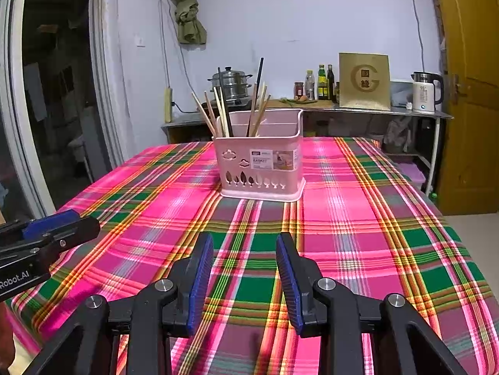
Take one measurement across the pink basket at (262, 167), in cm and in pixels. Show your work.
Physical size ≈ 14.3 cm
Edges: (216, 157), (301, 154)
Size in the image = sqrt((301 - 216)^2 + (157 - 154)^2) = 85 px
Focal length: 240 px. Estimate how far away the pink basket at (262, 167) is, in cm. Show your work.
Depth = focal length * physical size / size in the image = 240 * 14.3 / 85 = 40.4 cm
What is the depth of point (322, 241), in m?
0.28
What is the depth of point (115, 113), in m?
1.19
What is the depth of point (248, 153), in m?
0.38
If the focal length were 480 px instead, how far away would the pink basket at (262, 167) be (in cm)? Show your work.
Depth = focal length * physical size / size in the image = 480 * 14.3 / 85 = 80.8 cm
